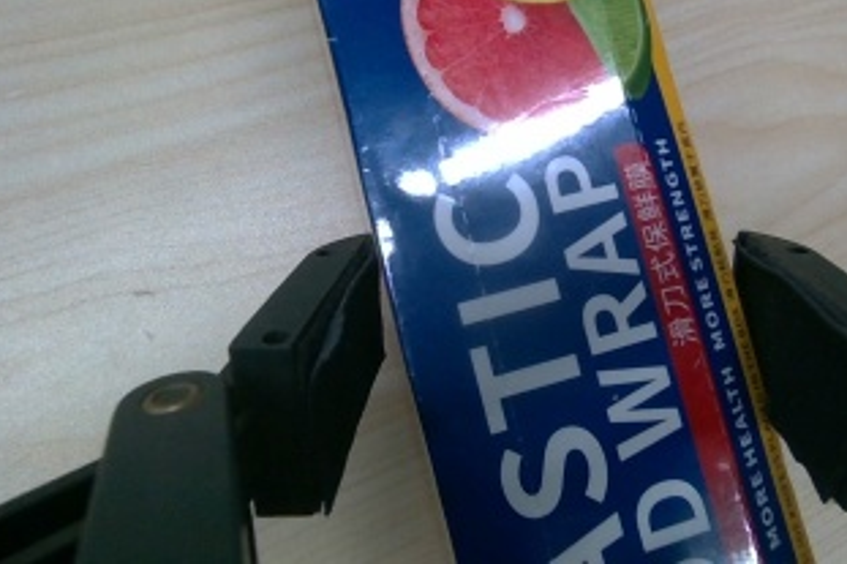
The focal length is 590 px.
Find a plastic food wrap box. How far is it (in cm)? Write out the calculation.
Pixel: (581, 366)
Endpoints: (389, 278), (707, 195)
Apparent size = √((707 − 389)² + (278 − 195)²) = 329 px
True size ≈ 4.8 cm
Depth = focal length × true size ÷ apparent size = 590 × 4.8 ÷ 329 = 8.6 cm
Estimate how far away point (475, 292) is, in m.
0.078
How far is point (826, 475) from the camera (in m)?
0.072
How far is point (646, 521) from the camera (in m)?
0.078
